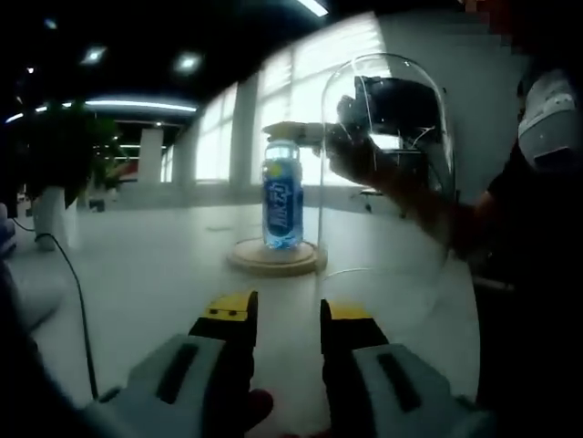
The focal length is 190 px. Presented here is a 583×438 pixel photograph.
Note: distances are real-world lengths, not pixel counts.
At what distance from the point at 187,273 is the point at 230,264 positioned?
0.07 meters

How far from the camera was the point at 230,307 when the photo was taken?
0.09m

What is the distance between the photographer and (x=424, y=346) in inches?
3.99

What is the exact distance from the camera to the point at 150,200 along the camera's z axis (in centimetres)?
87.7

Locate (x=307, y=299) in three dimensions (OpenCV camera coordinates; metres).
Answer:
(0.014, 0.096, 0.197)

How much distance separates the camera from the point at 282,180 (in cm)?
29.1

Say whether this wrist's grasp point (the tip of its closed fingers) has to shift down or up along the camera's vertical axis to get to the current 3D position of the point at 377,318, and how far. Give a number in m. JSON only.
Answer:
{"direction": "down", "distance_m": 0.052}

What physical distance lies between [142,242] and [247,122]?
8.622ft

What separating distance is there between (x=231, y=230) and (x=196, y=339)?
49.6 centimetres

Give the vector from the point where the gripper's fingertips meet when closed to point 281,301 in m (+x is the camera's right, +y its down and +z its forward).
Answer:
(-0.011, 0.045, 0.068)

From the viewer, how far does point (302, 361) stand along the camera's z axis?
10.7 cm

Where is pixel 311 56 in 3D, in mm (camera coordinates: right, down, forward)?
(195, -1780, 1658)

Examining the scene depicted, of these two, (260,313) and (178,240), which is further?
(178,240)

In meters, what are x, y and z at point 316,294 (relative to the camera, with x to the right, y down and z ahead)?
(0.025, 0.095, 0.209)

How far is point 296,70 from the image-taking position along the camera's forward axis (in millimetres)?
1833

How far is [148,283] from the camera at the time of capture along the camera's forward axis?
0.603ft

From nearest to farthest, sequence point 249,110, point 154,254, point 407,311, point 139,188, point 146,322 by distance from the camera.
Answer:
point 146,322
point 407,311
point 154,254
point 139,188
point 249,110

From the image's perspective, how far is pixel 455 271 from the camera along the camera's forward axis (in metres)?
0.23

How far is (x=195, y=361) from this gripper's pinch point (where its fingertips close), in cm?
8.5

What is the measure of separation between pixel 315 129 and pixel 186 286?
288mm

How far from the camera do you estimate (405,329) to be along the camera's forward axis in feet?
0.42

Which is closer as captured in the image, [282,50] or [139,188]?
[139,188]

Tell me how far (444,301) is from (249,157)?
2.61 m

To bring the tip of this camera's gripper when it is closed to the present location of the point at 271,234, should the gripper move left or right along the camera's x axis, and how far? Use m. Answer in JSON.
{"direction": "left", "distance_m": 0.035}

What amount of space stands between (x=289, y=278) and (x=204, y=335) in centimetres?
19.2

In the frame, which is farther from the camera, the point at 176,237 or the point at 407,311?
the point at 176,237

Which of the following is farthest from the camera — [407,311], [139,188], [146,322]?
[139,188]
